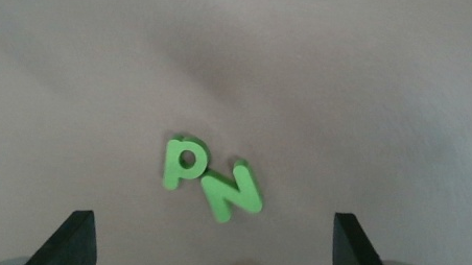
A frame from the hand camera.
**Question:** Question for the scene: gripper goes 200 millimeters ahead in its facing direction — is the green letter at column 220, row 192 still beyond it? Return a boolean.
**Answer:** false

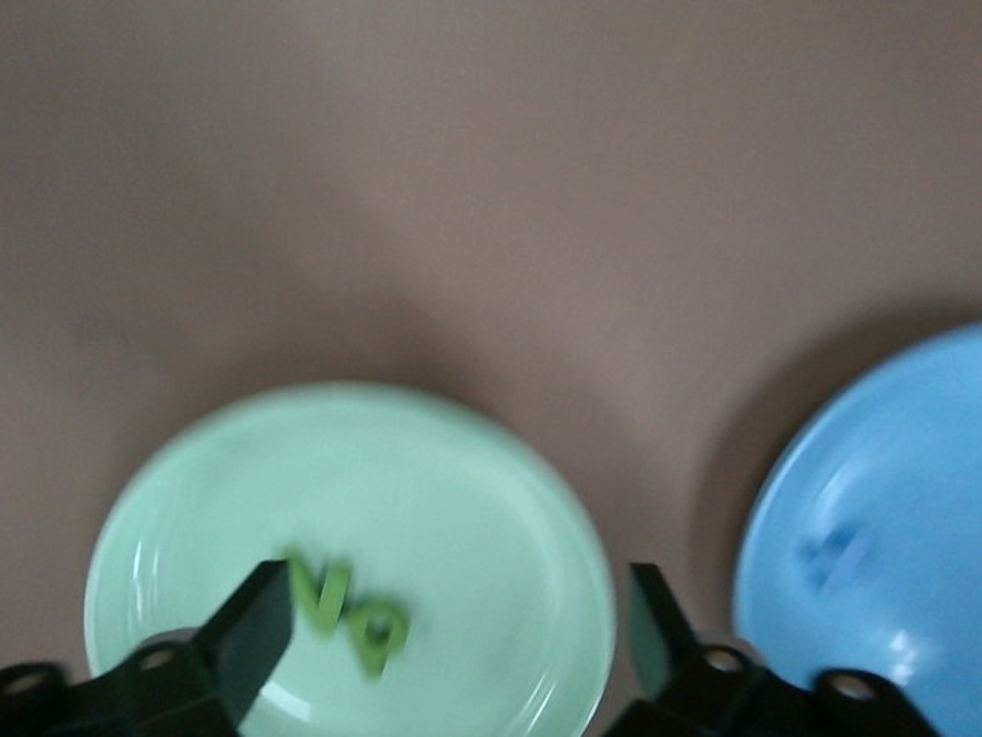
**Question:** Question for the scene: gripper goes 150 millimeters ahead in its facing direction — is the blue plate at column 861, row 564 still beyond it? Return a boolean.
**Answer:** false

